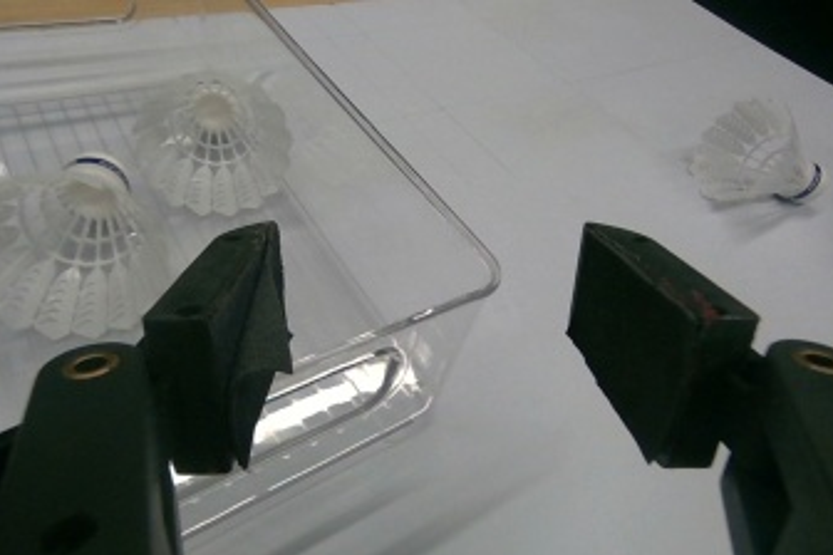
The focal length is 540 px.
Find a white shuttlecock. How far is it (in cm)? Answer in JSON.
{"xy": [754, 154], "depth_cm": 34.0}
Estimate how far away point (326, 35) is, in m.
0.381
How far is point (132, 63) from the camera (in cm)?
31.5
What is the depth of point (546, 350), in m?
0.232
